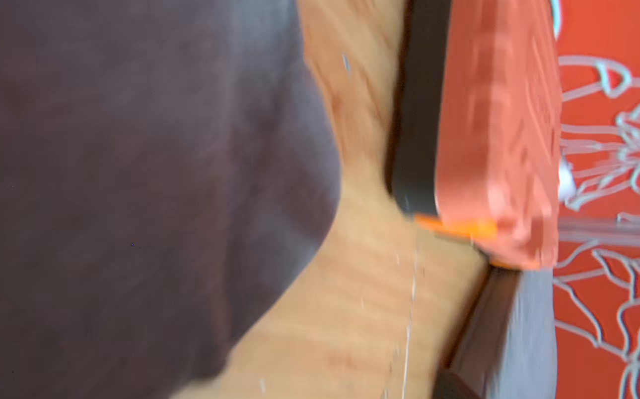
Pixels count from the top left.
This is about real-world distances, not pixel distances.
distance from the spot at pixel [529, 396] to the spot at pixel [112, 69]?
About 432 millimetres.

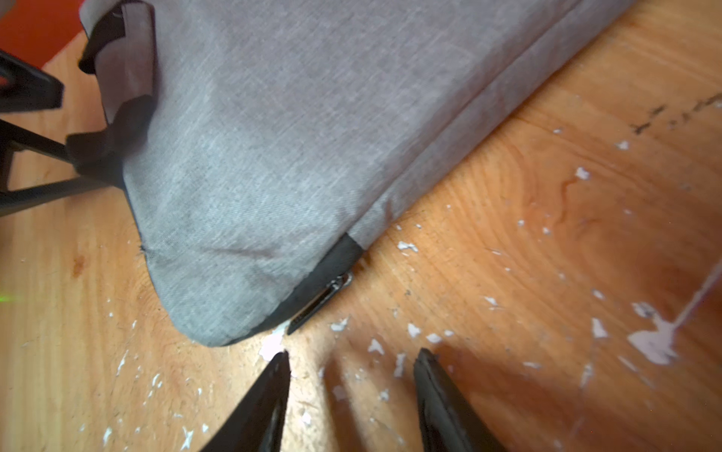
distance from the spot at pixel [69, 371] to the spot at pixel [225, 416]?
About 131 millimetres.

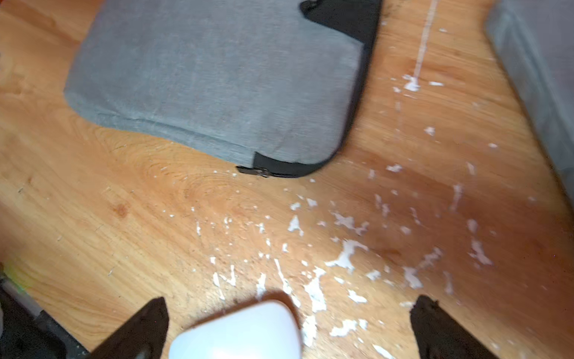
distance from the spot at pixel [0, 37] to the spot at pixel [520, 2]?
About 629 millimetres.

